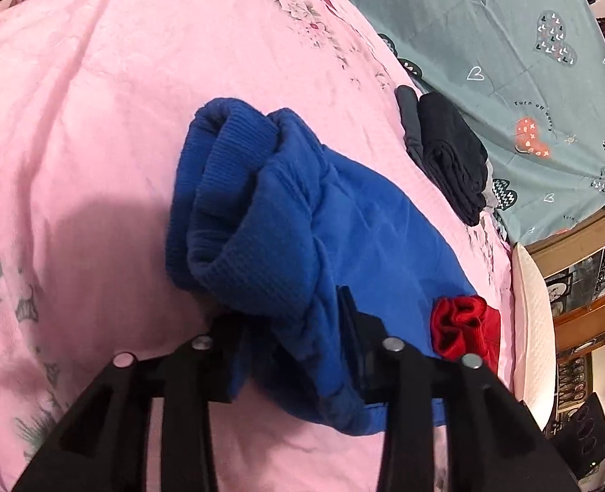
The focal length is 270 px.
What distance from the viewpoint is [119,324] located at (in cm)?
8.3

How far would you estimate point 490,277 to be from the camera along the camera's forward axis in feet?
1.77

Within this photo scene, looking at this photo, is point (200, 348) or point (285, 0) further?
point (285, 0)

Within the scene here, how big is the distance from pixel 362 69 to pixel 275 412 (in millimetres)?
449

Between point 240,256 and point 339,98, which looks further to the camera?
point 339,98

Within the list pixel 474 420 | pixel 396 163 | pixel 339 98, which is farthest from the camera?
pixel 396 163

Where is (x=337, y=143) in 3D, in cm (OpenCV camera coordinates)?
(3.3, -9.4, 23.5)

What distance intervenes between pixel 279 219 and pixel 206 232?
1.01 inches

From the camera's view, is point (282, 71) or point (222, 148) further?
point (282, 71)

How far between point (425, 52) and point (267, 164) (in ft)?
2.10

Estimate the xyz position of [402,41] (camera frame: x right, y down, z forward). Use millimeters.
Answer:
(240, -470, 463)

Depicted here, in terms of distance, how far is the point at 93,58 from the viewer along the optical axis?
0.310ft

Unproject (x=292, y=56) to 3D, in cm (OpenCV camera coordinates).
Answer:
(-1.0, -20.2, 23.6)

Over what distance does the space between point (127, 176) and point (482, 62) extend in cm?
73.0

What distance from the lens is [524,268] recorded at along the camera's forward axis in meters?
0.74

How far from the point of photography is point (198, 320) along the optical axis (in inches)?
4.18

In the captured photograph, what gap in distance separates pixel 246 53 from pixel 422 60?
0.52m

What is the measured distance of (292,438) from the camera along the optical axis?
0.11m

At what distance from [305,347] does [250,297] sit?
2.8cm

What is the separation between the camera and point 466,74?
18.30 inches

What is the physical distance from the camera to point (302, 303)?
0.277ft

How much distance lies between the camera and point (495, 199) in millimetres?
413

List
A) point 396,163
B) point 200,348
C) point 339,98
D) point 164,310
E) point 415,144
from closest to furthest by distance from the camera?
point 200,348 < point 164,310 < point 339,98 < point 396,163 < point 415,144
